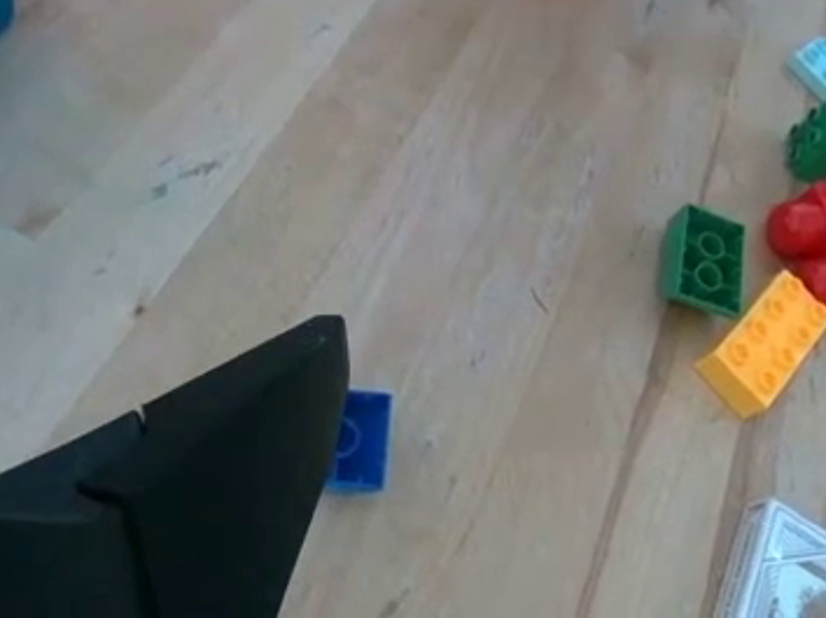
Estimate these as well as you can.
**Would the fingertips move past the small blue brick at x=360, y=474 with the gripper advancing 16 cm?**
yes

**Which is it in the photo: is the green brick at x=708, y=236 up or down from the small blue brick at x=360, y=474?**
up

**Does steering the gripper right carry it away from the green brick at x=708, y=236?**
no

